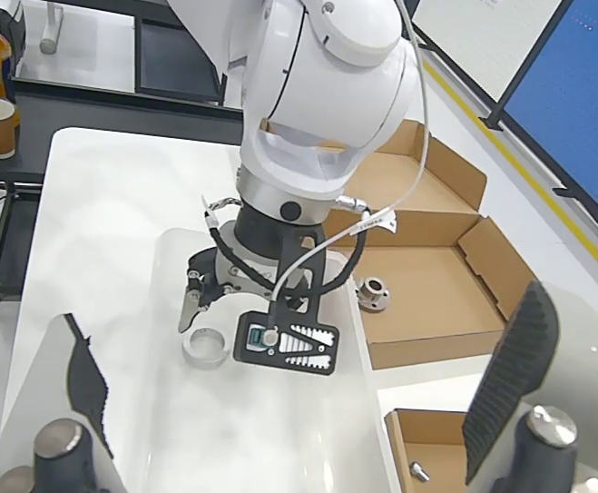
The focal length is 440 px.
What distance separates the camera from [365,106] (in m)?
0.276

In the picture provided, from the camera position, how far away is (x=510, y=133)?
2.540 meters

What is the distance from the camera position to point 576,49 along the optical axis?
7.186ft

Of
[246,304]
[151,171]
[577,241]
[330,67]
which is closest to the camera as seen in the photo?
[330,67]

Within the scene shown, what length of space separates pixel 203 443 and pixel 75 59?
171.6cm

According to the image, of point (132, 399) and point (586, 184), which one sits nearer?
point (132, 399)

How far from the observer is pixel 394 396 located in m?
0.468

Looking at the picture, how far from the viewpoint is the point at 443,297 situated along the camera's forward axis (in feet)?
1.967

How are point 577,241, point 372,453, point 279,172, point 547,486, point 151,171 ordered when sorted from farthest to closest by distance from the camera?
1. point 577,241
2. point 151,171
3. point 372,453
4. point 279,172
5. point 547,486

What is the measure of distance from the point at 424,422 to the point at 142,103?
3.062 ft

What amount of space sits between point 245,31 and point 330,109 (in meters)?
0.071

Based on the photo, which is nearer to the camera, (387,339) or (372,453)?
(372,453)

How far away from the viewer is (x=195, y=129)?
3.356 feet

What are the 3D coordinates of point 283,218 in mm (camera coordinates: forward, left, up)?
(320, 15, 18)

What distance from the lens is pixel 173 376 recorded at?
1.361 feet

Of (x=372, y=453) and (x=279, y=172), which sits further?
(x=372, y=453)

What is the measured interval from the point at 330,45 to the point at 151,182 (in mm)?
405

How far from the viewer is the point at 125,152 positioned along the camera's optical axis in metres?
0.617

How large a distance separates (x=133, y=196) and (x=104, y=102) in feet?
1.906

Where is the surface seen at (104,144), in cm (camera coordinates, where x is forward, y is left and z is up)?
(61.5, 27.5, 13.8)

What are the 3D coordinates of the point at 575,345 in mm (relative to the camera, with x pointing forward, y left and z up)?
(80, -51, -19)

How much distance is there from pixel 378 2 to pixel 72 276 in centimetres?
38.9

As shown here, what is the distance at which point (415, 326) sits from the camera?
0.549 m
